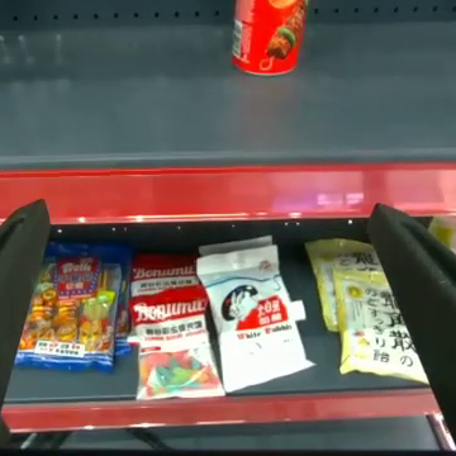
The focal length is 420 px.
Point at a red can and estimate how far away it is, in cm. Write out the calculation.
Pixel: (270, 19)
Edges: (234, 38), (302, 38)
Size in pixels = 302 - 234 = 68 px
Actual size ≈ 6.4 cm
Distance from the camera = focal length · actual size / size in pixels = 420 · 6.4 / 68 = 39.5 cm
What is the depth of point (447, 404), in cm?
9.1
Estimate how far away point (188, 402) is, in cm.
60.8
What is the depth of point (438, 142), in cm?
31.8
